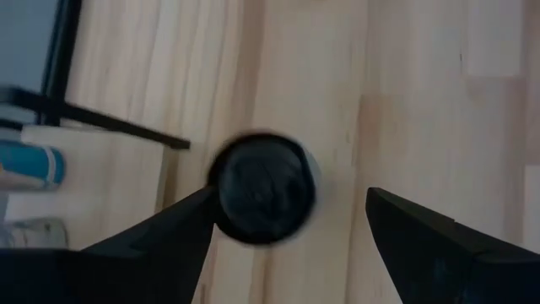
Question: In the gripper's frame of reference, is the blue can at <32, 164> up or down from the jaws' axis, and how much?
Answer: Down: 44 mm

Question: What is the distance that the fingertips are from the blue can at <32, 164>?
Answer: Around 289 mm

